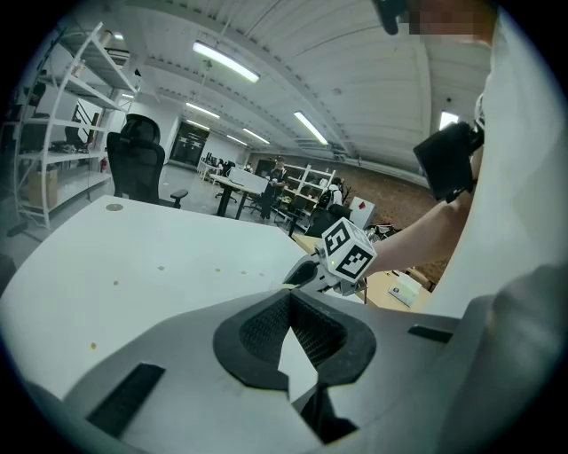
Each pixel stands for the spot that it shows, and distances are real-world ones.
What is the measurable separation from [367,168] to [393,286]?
367.7 centimetres

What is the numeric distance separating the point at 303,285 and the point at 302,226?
3656 millimetres

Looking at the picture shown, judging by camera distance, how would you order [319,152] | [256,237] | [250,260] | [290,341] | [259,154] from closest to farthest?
[290,341]
[250,260]
[256,237]
[319,152]
[259,154]

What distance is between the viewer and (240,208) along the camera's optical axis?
8.331ft

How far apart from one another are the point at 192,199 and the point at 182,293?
324.8 centimetres

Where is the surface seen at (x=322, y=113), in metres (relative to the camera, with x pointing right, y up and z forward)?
(0.736, 2.299, 2.243)

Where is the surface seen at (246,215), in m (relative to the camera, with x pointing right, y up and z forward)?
(-0.972, 0.212, 3.152)

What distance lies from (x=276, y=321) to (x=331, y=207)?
5.849 feet

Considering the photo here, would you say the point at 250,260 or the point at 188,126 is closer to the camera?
the point at 250,260

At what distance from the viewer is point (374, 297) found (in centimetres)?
42.3

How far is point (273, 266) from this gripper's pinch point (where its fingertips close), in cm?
28.2

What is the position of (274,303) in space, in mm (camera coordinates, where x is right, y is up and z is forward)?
(-8, -52, 81)

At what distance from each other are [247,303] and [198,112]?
6.656m

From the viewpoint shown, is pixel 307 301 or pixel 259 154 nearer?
pixel 307 301

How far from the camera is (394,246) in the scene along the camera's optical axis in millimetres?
209

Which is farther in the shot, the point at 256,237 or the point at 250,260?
the point at 256,237

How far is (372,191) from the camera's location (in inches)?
124.19

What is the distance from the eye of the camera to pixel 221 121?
4172mm

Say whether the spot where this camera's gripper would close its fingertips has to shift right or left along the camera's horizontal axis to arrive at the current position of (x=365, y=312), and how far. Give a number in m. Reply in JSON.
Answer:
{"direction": "right", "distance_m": 0.037}

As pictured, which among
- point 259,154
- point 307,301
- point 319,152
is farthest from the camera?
point 259,154

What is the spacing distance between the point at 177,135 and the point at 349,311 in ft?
23.767

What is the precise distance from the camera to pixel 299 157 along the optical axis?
4.889m

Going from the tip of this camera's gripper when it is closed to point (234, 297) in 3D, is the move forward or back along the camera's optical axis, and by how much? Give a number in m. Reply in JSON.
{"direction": "forward", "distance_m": 0.115}

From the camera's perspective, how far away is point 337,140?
9.851 ft

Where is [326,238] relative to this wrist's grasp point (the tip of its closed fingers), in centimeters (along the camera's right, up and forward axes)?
(6.7, 2.6, 14.0)

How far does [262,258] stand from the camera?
39.6 cm

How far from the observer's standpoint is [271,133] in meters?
4.340
